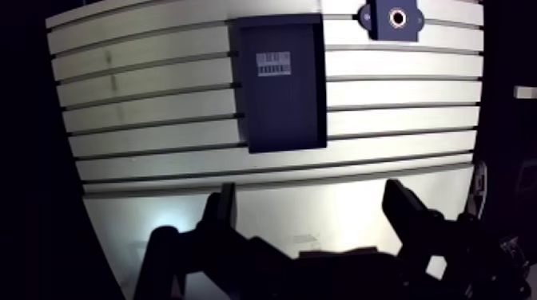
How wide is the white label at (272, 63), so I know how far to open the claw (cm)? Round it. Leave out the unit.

5

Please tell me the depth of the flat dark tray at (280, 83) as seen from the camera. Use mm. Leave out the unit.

465

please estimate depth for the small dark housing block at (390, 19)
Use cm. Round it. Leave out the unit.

41

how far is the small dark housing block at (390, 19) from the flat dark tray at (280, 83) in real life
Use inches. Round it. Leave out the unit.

8

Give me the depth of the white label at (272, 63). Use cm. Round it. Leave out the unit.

45

